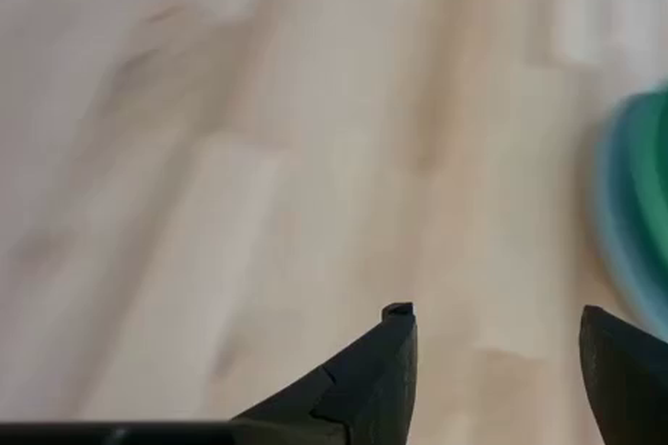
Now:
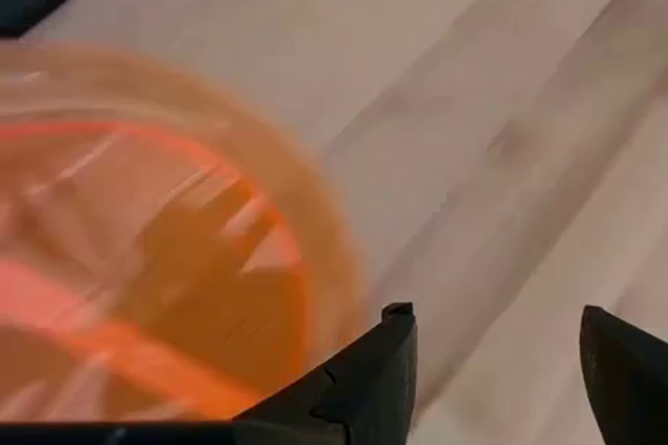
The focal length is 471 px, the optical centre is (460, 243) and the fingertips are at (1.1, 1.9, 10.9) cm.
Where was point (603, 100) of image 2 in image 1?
[139, 167]
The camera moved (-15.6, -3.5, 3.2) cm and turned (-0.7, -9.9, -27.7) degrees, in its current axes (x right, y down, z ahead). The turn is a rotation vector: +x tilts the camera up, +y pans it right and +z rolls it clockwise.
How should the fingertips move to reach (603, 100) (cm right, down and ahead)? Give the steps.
Same point in image 1: (139, 167)
Lens distortion: small
Corrected for the turn = (139, 167) rotated by (0.7, 9.9, 27.7) degrees = (308, 57)
Disparity in x = 308 - 603 = -295 px
Pixels from centre = 308 - 460 = -152 px
Depth = (focal length * move right - pixels from centre * move ahead) / disparity = (471 * (-15.6) - (-152) * 3.2) / (-295) = (-7347.6 - (-486.4)) / (-295) = -6861.2 / (-295) = 23.3 cm
Right of the camera = (x - centre x) * depth / focal length = (603 - 460) * 23.3 / 471 = 7.1 cm
Down from the camera = (y - centre y) * depth / focal length = (100 - 243) * 23.3 / 471 = -7.1 cm
Offset = (right, down, depth) - fingertips = (7.1, -7.1, 23.3) - (1.1, 1.9, 10.9) = (6.0, -9.0, 12.4) cm
Is that point where the fingertips would close? no
